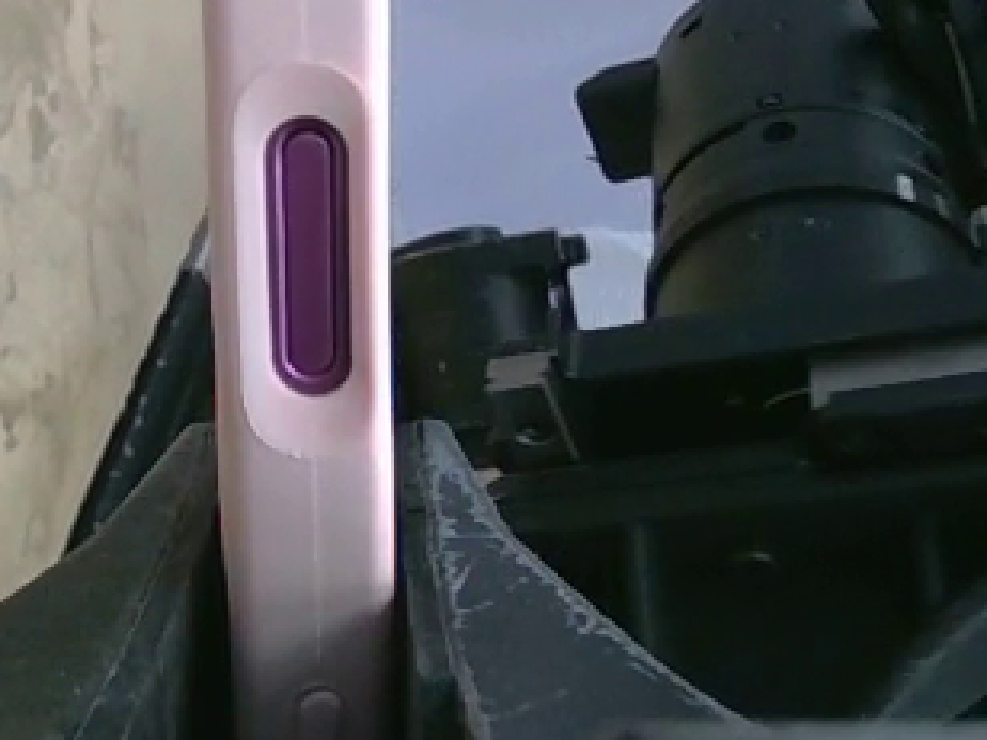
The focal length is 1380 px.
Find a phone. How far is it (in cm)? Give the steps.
Position in the image: (306, 299)
Opposite edges: (214, 201), (387, 199)
Span in pixels = √((387 - 214)² + (201 - 199)²) = 173 px
Actual span ≈ 1.1 cm
Distance = focal length · actual span / span in pixels = 1380 · 1.1 / 173 = 8.8 cm
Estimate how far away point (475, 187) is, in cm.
84.0
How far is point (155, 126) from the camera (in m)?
0.571
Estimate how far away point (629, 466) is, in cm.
19.6
